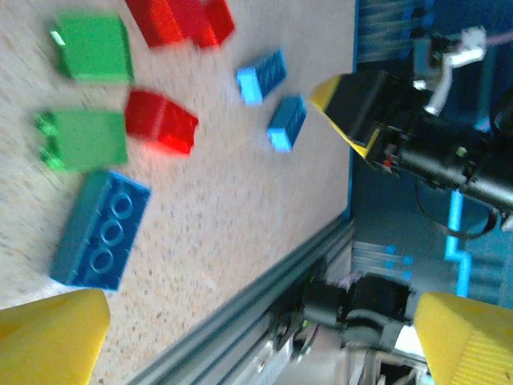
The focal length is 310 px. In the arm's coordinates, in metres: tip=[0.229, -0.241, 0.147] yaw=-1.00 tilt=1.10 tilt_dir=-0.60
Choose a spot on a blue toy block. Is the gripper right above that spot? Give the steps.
Blue toy block: pixel (93, 252)
Going straight down, the gripper lands at: (33, 242)
Offset right in the image ≈ 0.018 m
Offset up in the image ≈ -0.007 m
Image right, in the arm's axes = (cos(yaw), sin(yaw)) = (cos(-1.00), sin(-1.00)) = (0.540, -0.841)
Image up, in the arm's axes = (-sin(yaw), cos(yaw)) = (0.841, 0.540)
Move = offset right × image right + offset up × image up = 0.018 × (0.540, -0.841) + (-0.007) × (0.841, 0.540) = (0.004, -0.019) m
New position = tip + move = (0.229, -0.241) + (0.004, -0.019) = (0.233, -0.260) m
Distance to move = √(0.004² + (-0.019)²) = 0.019 m
Lined up (within 0.02 m)? 0.019 < 0.02, so yes
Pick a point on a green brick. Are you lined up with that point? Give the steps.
Green brick: pixel (86, 139)
Going straight down, the gripper lands at: (33, 242)
Offset right in the image ≈ 0.021 m
Offset up in the image ≈ 0.053 m
Image right, in the arm's axes = (cos(yaw), sin(yaw)) = (cos(-1.00), sin(-1.00)) = (0.540, -0.841)
Image up, in the arm's axes = (-sin(yaw), cos(yaw)) = (0.841, 0.540)
Move = offset right × image right + offset up × image up = 0.021 × (0.540, -0.841) + 0.053 × (0.841, 0.540) = (0.056, 0.011) m
New position = tip + move = (0.229, -0.241) + (0.056, 0.011) = (0.285, -0.230) m
Distance to move = √(0.056² + 0.011²) = 0.057 m
Lined up (within 0.02 m)? 0.057 ≥ 0.02, so no
